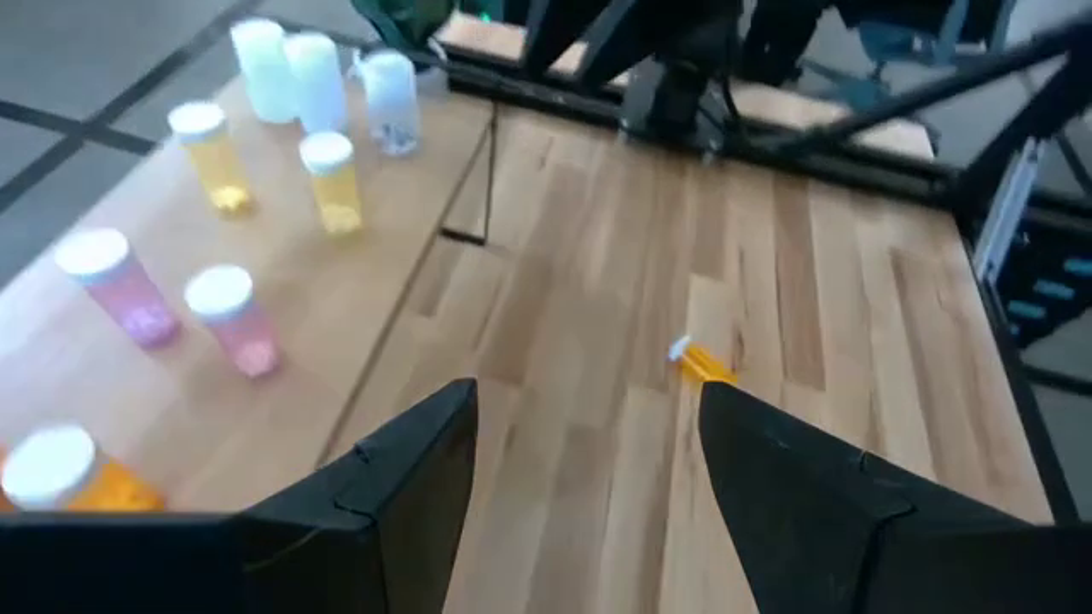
the yellow medicine bottle seen at (198,120) physical width ... 0.9 inches
the pink bottle seen at (92,254) physical width ... 1.0 inches
farther one between the pink bottle seen at (92,254) and the yellow medicine bottle seen at (198,120) ... the yellow medicine bottle
the pink bottle seen at (92,254) longest dimension ... 2.5 inches
camera range to the white cap seen at (222,287) ... 9.2 inches
